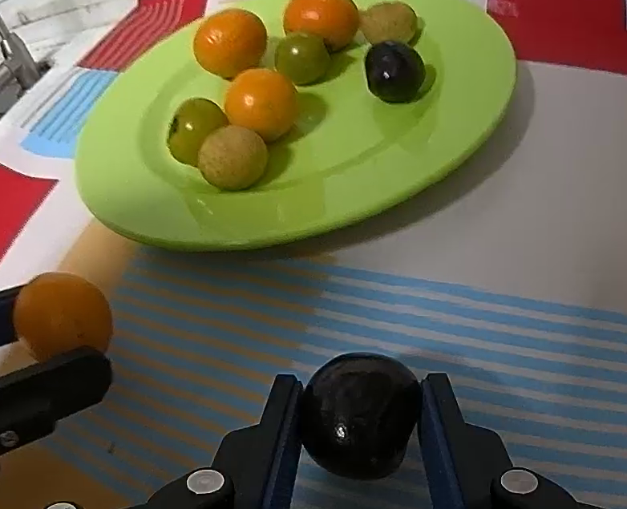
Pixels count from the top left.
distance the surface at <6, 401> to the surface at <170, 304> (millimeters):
78
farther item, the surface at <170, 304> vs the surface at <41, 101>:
surface at <41, 101>
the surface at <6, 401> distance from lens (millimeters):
104
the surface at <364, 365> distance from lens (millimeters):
112
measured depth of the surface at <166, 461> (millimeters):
138
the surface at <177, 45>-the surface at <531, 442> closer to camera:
surface at <531, 442>
